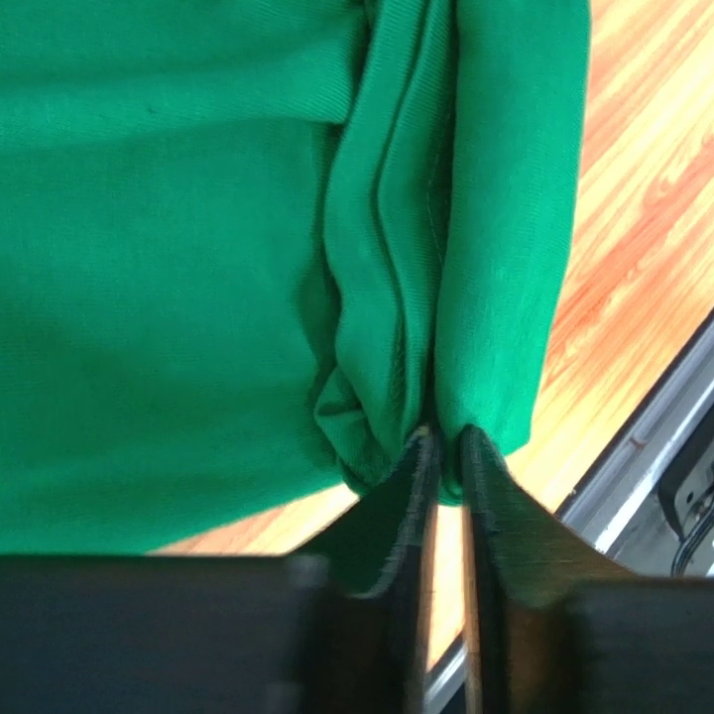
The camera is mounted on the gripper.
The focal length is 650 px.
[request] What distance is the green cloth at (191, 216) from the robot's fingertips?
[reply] 7.3 centimeters.
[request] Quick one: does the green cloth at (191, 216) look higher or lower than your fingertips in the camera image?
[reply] Higher.
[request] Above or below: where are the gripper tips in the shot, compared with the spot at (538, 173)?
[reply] Below.
